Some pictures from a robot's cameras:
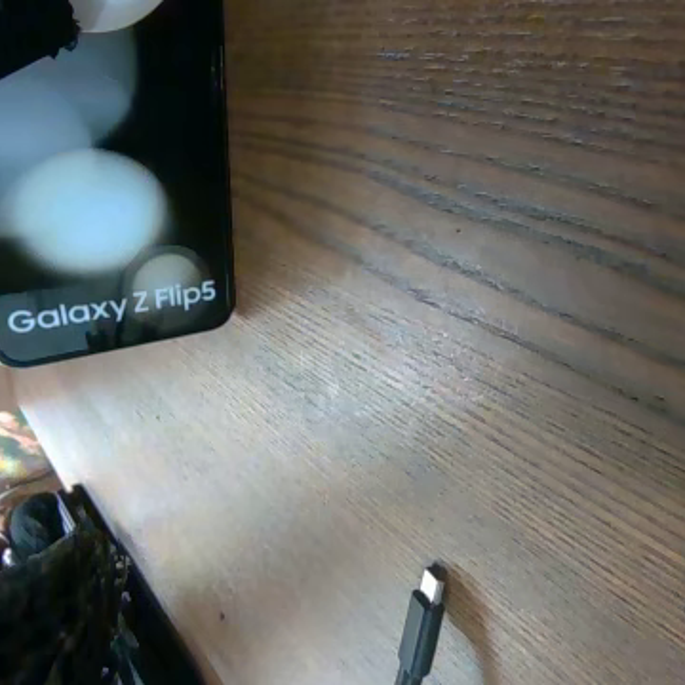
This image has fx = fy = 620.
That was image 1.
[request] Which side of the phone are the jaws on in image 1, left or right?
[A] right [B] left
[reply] [A]
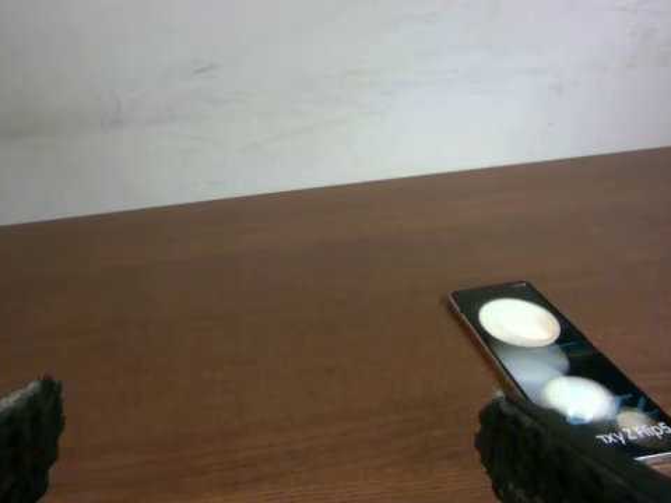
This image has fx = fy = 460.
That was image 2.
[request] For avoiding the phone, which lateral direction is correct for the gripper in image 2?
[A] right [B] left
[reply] [B]
